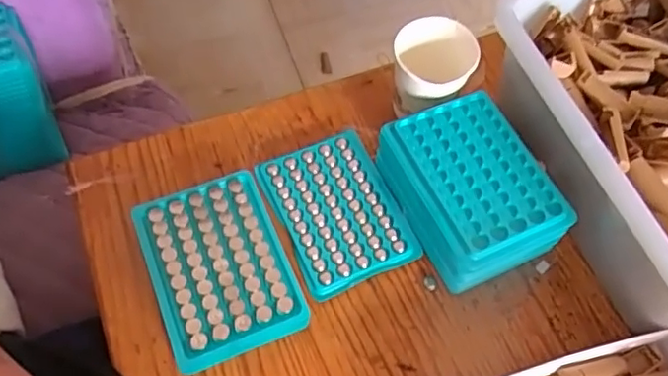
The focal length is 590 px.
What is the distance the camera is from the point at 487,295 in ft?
1.51

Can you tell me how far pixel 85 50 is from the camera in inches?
24.13

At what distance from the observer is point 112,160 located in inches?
19.67

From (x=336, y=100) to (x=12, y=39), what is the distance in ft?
0.96

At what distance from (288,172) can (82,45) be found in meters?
0.28

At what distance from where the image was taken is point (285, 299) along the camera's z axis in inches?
16.63

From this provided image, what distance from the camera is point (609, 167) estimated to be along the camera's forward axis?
38.0 cm

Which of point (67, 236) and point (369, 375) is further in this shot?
point (67, 236)

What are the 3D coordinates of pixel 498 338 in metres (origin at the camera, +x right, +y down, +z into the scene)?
(0.124, 0.114, 0.446)

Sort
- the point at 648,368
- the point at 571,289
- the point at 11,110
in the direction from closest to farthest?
the point at 648,368, the point at 571,289, the point at 11,110

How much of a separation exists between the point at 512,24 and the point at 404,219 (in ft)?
0.56

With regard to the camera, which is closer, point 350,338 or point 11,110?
point 350,338

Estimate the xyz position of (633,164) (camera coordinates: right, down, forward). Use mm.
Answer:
(201, -16, 392)

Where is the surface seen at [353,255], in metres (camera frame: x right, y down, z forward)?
(0.015, 0.052, 0.458)

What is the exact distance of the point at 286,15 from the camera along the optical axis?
1.41 m

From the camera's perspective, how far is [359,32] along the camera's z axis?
144.4 centimetres

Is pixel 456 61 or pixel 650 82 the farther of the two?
pixel 456 61

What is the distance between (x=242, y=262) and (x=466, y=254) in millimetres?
162

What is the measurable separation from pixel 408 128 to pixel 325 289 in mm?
137

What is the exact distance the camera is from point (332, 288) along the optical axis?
1.466 ft

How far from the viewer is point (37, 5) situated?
0.57 m

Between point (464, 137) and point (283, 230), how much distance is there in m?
0.16

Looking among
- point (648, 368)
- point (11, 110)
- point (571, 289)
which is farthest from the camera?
point (11, 110)
